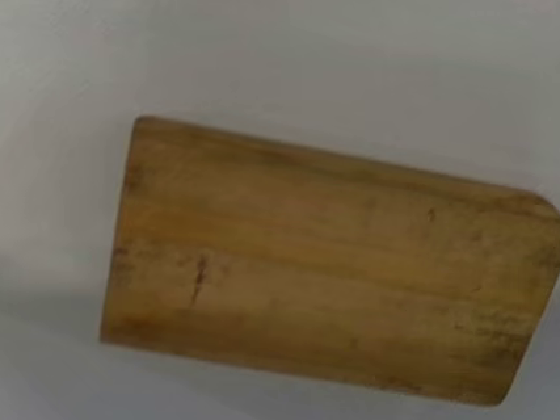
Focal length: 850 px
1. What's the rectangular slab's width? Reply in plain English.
Looks like 0.034 m.
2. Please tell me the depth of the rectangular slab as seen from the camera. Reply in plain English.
I'd estimate 0.124 m.
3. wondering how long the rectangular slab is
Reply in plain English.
Around 0.065 m, longest side.
